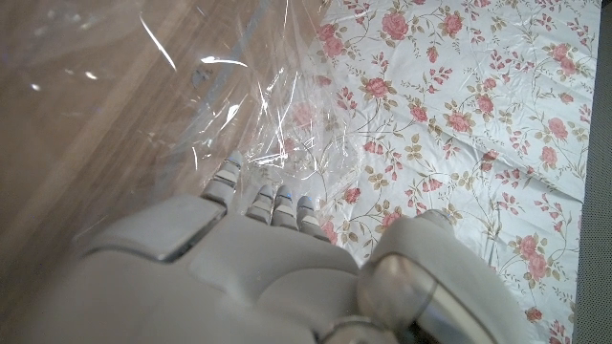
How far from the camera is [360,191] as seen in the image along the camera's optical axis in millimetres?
522

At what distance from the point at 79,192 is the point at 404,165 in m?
0.57

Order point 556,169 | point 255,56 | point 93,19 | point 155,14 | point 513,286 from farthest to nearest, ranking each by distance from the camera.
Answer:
1. point 556,169
2. point 513,286
3. point 255,56
4. point 155,14
5. point 93,19

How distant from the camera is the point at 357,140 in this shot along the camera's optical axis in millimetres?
538

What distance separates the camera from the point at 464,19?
0.64m

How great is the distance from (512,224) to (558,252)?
0.452ft

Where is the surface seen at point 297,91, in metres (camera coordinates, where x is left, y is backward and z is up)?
(0.030, -0.530, 0.204)

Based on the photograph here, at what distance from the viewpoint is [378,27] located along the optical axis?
599mm

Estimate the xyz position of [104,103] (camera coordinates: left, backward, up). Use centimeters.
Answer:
(11.7, -12.2, 4.0)

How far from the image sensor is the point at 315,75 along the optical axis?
0.55 meters

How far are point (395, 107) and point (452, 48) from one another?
0.874 ft

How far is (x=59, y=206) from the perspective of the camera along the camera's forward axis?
11.9cm

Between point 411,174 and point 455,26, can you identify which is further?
point 455,26

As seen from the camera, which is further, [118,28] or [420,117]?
[420,117]

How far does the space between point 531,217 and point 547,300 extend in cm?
18.5

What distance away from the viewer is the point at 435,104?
1.893 feet

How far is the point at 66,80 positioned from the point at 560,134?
0.98 metres

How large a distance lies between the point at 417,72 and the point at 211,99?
0.58m

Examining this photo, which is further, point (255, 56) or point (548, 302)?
point (548, 302)

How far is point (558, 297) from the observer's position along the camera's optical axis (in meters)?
0.52

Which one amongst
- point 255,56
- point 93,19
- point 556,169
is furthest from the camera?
point 556,169

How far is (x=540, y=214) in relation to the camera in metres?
0.56

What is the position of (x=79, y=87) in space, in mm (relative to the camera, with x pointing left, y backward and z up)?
(116, -108, 43)
